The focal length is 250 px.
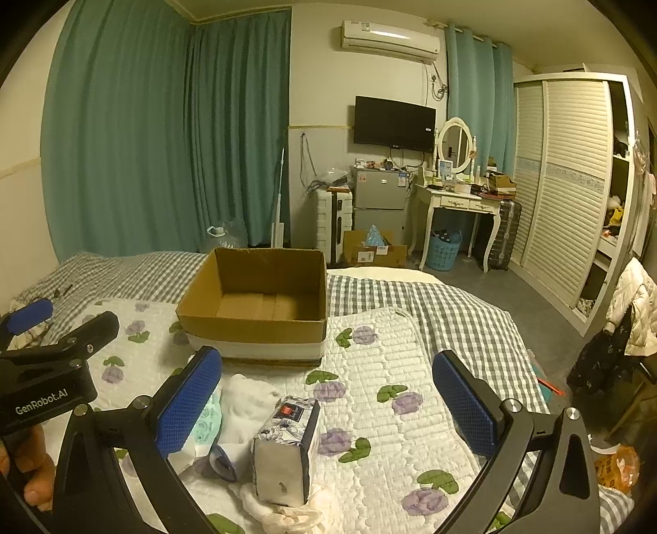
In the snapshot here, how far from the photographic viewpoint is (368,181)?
1.748 m

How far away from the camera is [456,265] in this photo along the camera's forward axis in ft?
7.107

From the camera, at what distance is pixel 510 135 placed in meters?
1.763

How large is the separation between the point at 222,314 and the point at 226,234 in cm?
136.8

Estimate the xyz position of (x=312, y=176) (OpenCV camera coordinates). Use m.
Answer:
(-0.133, -0.857, 2.068)

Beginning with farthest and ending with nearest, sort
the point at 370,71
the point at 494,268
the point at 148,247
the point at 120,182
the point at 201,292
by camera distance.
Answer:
the point at 494,268 → the point at 370,71 → the point at 148,247 → the point at 120,182 → the point at 201,292

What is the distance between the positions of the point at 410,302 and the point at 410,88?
2147mm

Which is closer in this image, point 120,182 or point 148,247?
point 120,182

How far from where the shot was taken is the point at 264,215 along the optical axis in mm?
2250

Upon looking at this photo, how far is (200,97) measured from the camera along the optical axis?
1617mm

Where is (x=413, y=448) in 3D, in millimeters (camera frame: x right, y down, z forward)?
(109, 221, 255)

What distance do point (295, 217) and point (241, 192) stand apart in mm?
564

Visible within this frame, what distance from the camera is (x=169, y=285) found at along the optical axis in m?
0.523

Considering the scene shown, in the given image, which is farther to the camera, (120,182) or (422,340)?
(120,182)

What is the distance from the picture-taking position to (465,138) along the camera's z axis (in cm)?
181.8

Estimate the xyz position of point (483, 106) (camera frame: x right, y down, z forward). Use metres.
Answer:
(1.477, -1.613, 1.661)

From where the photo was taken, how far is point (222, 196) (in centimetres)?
211.4

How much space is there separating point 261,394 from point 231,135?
7.350ft

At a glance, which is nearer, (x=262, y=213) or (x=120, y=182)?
(x=120, y=182)

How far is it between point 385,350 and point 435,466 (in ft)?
0.707

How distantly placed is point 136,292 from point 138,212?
114.4cm

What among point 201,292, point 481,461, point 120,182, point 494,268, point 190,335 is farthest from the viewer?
point 494,268

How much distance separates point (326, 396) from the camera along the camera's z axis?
0.343m
